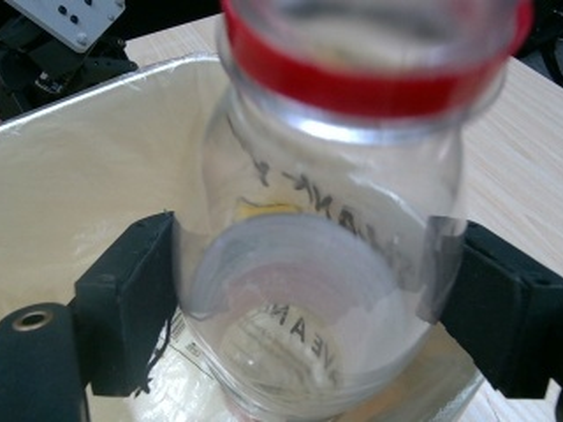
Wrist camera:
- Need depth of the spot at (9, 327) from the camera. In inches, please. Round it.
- around 2 inches
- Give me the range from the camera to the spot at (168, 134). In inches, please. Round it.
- around 7 inches
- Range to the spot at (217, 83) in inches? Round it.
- around 7 inches
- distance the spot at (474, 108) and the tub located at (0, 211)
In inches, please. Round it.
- around 16 inches
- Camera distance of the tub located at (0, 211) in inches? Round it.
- around 6 inches
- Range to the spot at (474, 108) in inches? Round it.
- around 15 inches
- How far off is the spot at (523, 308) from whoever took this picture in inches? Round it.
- around 3 inches
